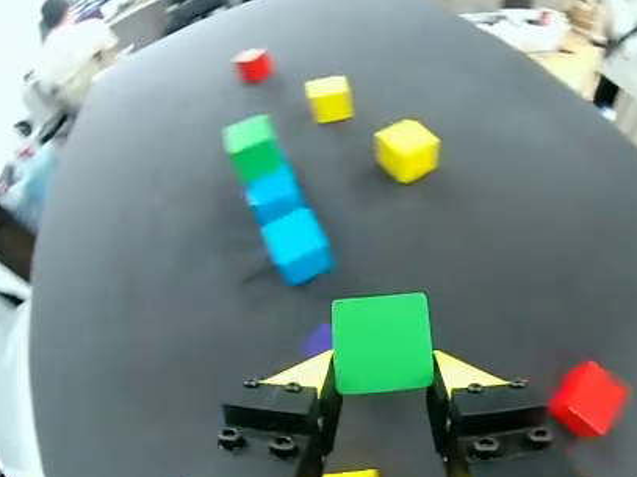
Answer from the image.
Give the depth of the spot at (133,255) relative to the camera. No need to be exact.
Approximately 10 inches
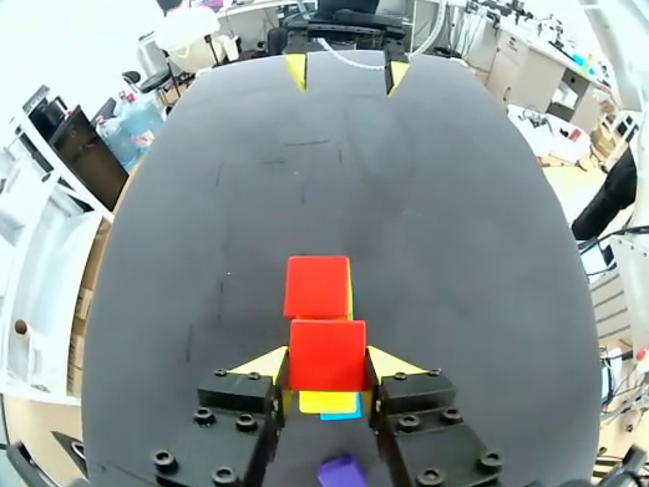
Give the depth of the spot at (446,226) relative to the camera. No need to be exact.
Approximately 11 inches
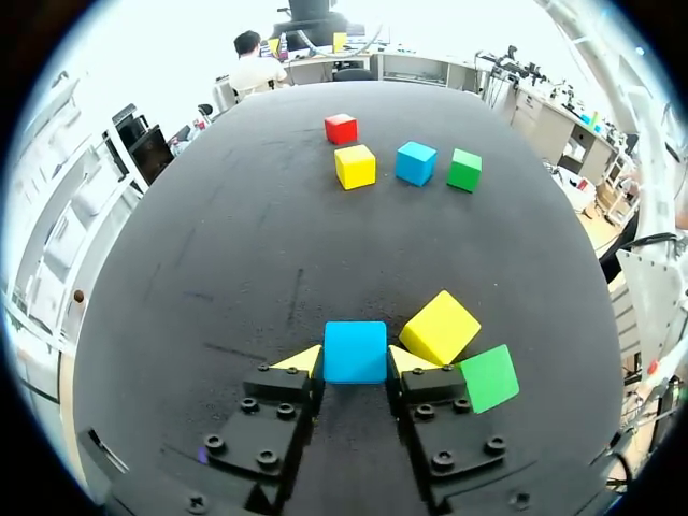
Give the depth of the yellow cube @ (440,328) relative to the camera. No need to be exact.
Approximately 4 inches
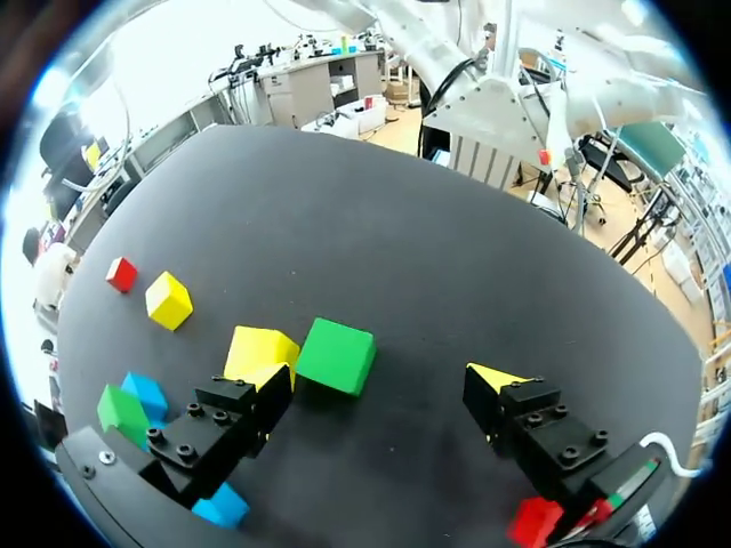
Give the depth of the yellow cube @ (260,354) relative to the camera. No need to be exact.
Approximately 4 inches
